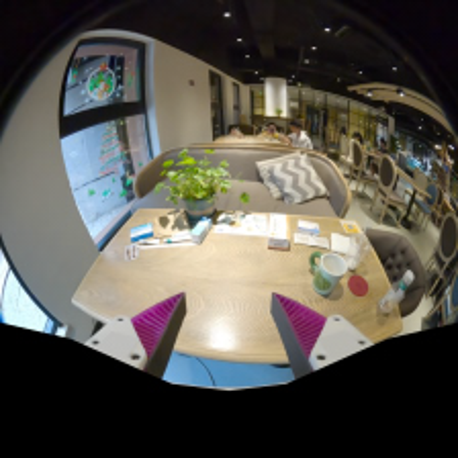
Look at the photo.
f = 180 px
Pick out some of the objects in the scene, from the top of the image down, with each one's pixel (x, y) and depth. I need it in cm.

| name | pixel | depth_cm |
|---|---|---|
| gray sofa | [242, 160] | 155.5 |
| gray zigzag pillow | [297, 180] | 130.3 |
| green potted plant | [195, 182] | 65.0 |
| white paper | [250, 223] | 75.3 |
| blue and white box | [303, 225] | 68.8 |
| white paper | [277, 227] | 63.7 |
| blue and white box | [146, 230] | 68.8 |
| blue and white box | [199, 232] | 65.1 |
| white paper | [311, 240] | 64.8 |
| white paper | [340, 244] | 62.0 |
| white and green mug | [332, 268] | 46.8 |
| red round coaster | [356, 285] | 45.8 |

